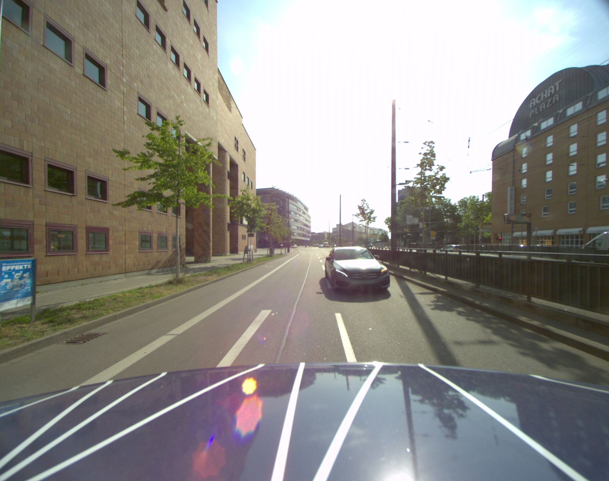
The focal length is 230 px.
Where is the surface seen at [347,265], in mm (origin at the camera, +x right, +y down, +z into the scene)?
(1580, 911, 8433)

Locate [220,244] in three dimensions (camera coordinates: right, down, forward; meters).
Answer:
(-10.06, 0.56, 27.58)

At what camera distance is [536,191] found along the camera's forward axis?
39.0m

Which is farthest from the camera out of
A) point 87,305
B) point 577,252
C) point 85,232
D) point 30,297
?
point 577,252

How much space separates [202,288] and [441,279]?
8667 millimetres

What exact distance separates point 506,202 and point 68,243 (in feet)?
200

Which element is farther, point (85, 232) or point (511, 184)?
point (511, 184)

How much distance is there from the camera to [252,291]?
847 cm

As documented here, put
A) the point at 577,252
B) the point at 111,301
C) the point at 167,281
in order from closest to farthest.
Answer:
the point at 111,301 < the point at 167,281 < the point at 577,252

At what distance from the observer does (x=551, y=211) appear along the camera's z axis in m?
36.4

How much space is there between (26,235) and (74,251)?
4.56 ft

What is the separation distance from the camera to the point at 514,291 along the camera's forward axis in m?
4.76

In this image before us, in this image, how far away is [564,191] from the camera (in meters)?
34.6

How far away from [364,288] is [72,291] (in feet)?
32.9

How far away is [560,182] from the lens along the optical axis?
3520 centimetres

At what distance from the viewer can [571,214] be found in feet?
110

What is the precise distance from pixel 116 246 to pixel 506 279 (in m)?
13.0

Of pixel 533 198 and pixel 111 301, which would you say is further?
pixel 533 198

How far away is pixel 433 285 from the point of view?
7869 millimetres

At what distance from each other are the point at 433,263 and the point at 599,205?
4079cm

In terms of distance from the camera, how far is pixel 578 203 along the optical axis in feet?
107

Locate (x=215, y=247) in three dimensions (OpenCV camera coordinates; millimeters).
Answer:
(-10466, 887, 27049)

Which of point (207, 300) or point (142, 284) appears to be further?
point (142, 284)
